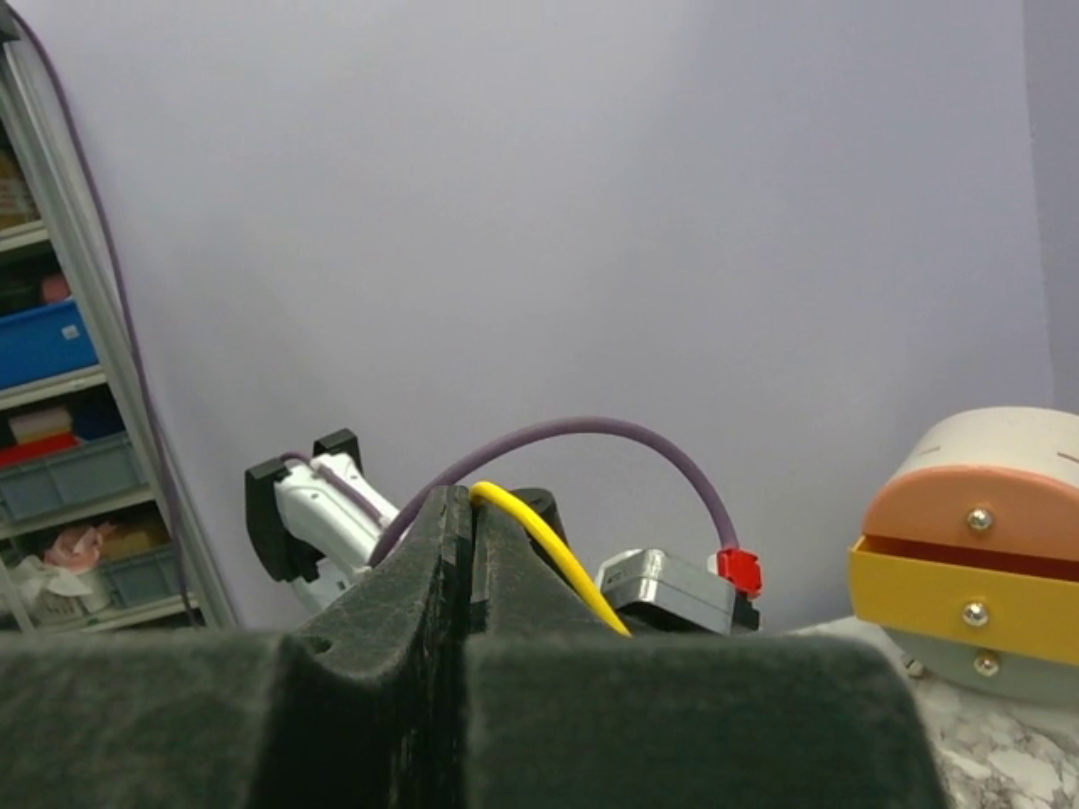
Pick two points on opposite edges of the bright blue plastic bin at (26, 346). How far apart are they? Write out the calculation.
Real size ≈ 18.8 cm
Edges: (6, 317), (23, 382)
Size in pixels = √((23 - 6)² + (382 - 317)²) = 67 px
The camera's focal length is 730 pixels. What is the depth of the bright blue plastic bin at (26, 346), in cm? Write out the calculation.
Depth = focal length · real size / size in pixels = 730 · 18.8 / 67 = 204.8 cm
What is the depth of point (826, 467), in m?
0.888
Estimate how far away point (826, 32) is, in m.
0.760
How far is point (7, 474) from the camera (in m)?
2.103
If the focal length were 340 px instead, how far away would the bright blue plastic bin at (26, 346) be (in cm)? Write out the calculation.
Depth = focal length · real size / size in pixels = 340 · 18.8 / 67 = 95.4 cm
